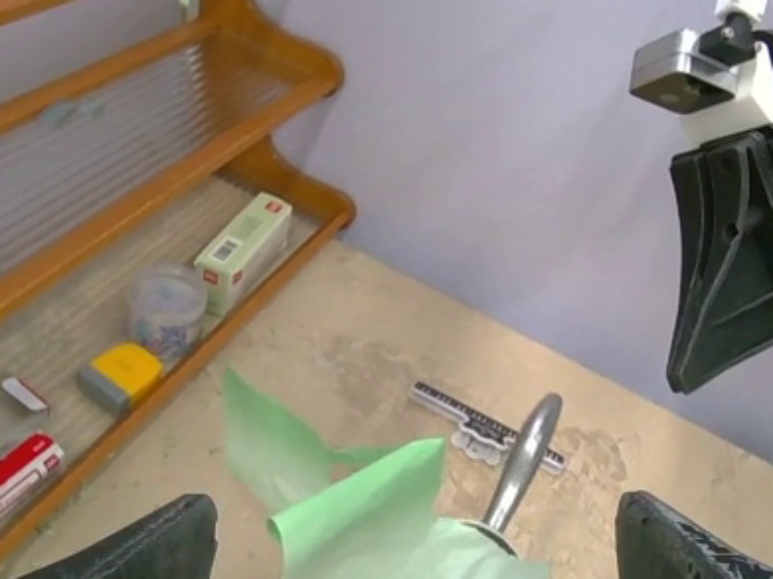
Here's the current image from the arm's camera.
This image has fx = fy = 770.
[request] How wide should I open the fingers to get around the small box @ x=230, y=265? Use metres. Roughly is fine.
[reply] 0.05 m.
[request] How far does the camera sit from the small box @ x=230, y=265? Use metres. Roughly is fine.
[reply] 0.64 m.
